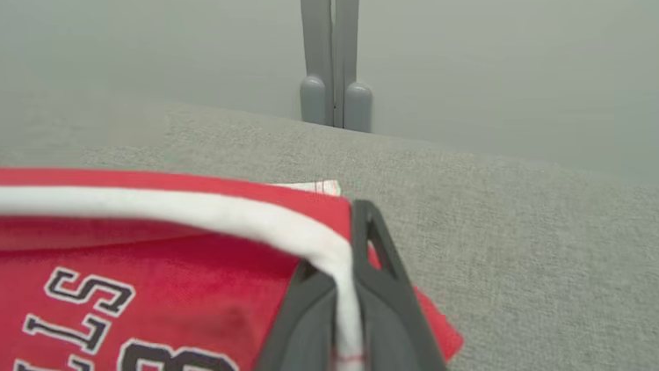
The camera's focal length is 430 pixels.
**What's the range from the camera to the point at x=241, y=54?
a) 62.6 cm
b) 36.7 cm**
a) 62.6 cm

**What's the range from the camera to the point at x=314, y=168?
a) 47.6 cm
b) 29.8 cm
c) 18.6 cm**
b) 29.8 cm

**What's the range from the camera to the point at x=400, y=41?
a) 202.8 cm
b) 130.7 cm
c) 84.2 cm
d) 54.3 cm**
d) 54.3 cm

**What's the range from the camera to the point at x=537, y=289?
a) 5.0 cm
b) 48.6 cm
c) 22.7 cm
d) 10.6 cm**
c) 22.7 cm

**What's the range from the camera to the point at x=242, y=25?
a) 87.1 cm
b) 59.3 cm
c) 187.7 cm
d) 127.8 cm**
b) 59.3 cm

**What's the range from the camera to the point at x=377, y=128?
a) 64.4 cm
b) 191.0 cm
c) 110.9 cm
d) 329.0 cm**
a) 64.4 cm

